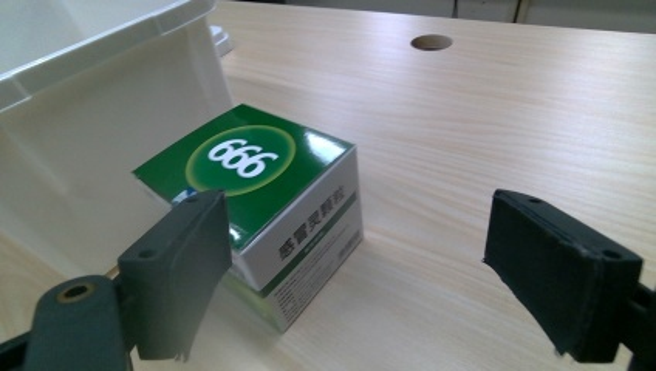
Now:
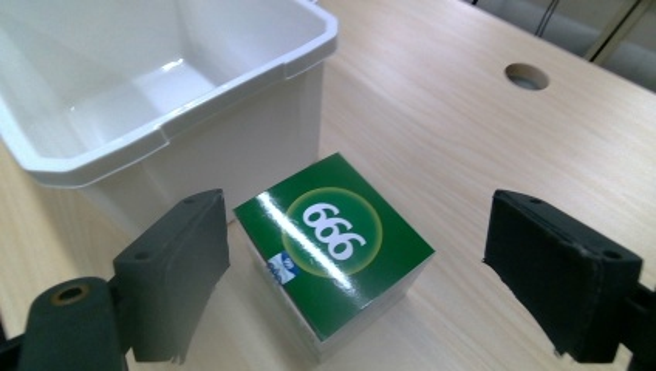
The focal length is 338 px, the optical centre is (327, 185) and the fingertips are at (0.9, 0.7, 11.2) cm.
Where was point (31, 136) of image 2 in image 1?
out of view
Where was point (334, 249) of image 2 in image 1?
[244, 170]
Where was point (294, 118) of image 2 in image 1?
[191, 84]
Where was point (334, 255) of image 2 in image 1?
[244, 175]
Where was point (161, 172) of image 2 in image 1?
[37, 144]
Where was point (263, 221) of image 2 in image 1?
[165, 171]
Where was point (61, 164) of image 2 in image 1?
out of view
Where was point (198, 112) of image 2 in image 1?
[61, 64]
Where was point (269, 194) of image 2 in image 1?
[170, 149]
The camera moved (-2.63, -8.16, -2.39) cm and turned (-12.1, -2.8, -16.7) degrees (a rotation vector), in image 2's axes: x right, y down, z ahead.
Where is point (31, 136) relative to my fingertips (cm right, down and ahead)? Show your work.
Same point in image 1: out of view, so can't triangulate
Estimated depth: about 15.4 cm
Right of the camera = (x - centre x) * depth / focal length = (31 - 327) * 15.4 / 338 = -13.5 cm
Down from the camera = (y - centre y) * depth / focal length = (136 - 185) * 15.4 / 338 = -2.2 cm
Offset = (right, down, depth) - fingertips = (-13.5, -2.2, 15.4) - (0.9, 0.7, 11.2) = (-14.4, -2.9, 4.2) cm
If I closed now, would that point be between the fingertips? no
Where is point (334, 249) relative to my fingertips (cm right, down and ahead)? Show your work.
Same point in image 1: (244, 170)
Lens distortion: small
With the camera's turn undone = (244, 170) rotated by (12.1, 2.8, 16.7) degrees = (277, 76)
Disparity in y = 76 - 249 = -173 px
Pixels from centre = 76 - 185 = -109 px
Depth = (focal length * move down - pixels from centre * move ahead) / disparity = (338 * (-8.16) - (-109) * (-2.39)) / (-173) = (-2758.08 - 260.51) / (-173) = -3018.59 / (-173) = 17.4 cm
Right of the camera = (x - centre x) * depth / focal length = (334 - 327) * 17.4 / 338 = 0.4 cm
Down from the camera = (y - centre y) * depth / focal length = (249 - 185) * 17.4 / 338 = 3.3 cm
Offset = (right, down, depth) - fingertips = (0.4, 3.3, 17.4) - (0.9, 0.7, 11.2) = (-0.5, 2.6, 6.2) cm
If I closed now, would that point be between the fingertips? no
